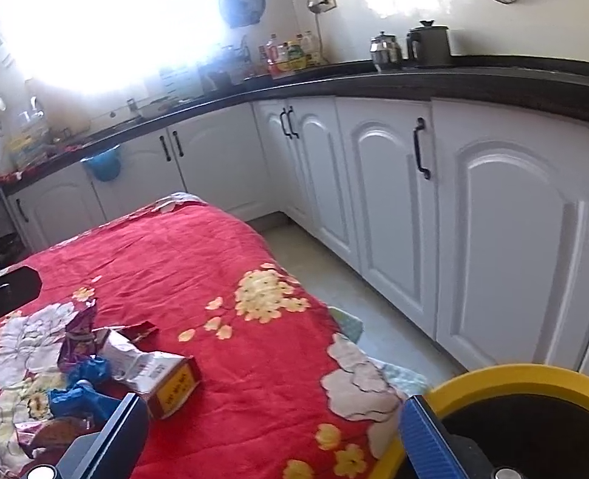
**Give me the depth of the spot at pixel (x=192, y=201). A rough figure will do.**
73 centimeters or so.

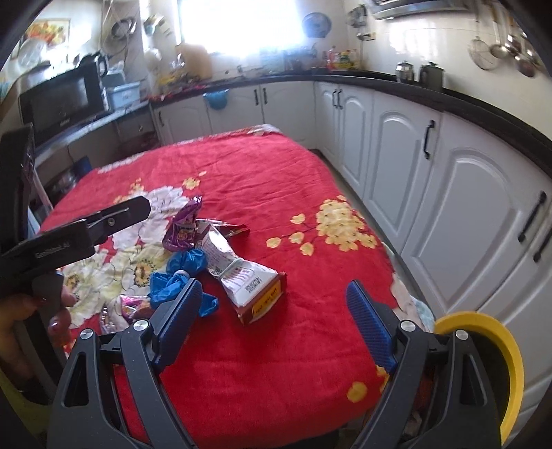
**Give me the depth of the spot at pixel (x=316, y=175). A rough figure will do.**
33 centimeters or so.

